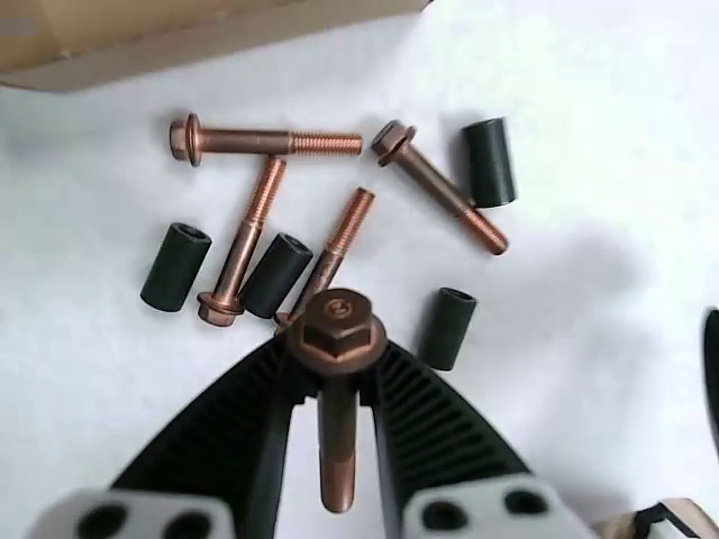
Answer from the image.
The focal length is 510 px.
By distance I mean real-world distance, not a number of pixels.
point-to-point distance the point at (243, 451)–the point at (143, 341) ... 17.3 centimetres.
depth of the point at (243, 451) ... 8.9 centimetres.
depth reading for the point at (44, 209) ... 22.6 centimetres.
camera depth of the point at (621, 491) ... 26.9 centimetres.
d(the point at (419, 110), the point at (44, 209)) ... 17.2 centimetres.
